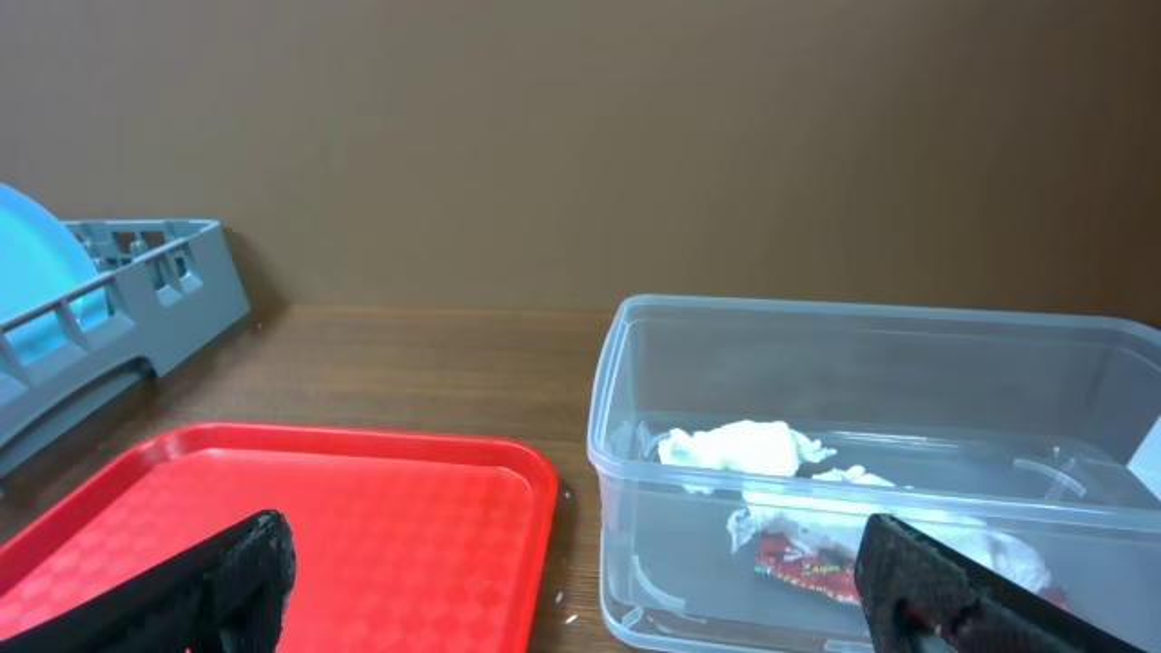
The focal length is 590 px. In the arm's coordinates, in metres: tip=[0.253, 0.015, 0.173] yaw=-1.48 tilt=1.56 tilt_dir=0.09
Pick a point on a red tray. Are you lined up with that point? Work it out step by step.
Red tray: pixel (418, 510)
Spot straight below the gripper: below the picture
Gap right in the picture ≈ -0.100 m
Gap up in the picture ≈ 0.208 m
Picture right, in the arm's axes = (cos(yaw), sin(yaw)) = (cos(-1.48), sin(-1.48)) = (0.091, -0.996)
Picture up, in the arm's axes = (-sin(yaw), cos(yaw)) = (0.996, 0.091)
Move = gap right · picture right + gap up · picture up = -0.100 · (0.091, -0.996) + 0.208 · (0.996, 0.091) = (0.198, 0.119) m
Goal = tip + move = (0.253, 0.015) + (0.198, 0.119) = (0.451, 0.134) m
Length of the move = √(0.198² + 0.119²) = 0.231 m
Lined up (within 0.02 m)? 0.231 ≥ 0.02, so no
